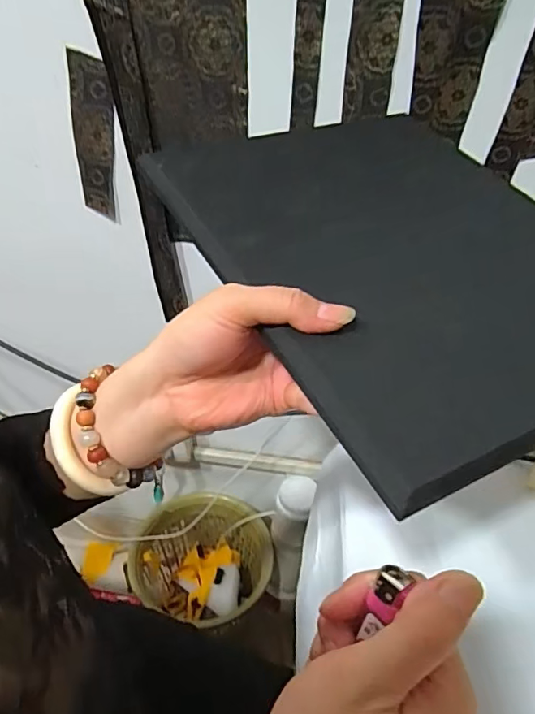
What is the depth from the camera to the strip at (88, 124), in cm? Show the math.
Opposite edges: (88, 54), (99, 214)
True size parallel to the image plane ≈ 18.1 cm
Size in pixels = √((99 − 88)² + (214 − 54)²) = 160 px
Focal length ≈ 510 px
Distance from the camera = focal length × true size / size in pixels = 510 × 18.1 / 160 = 57.7 cm
